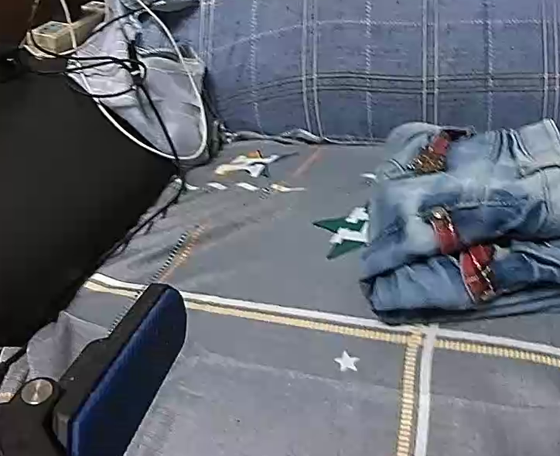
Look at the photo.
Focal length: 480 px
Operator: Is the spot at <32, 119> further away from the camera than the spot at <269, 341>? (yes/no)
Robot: Yes.
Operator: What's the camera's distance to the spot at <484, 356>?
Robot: 30.9 centimeters.
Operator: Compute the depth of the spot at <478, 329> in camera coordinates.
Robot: 32.8 centimeters.
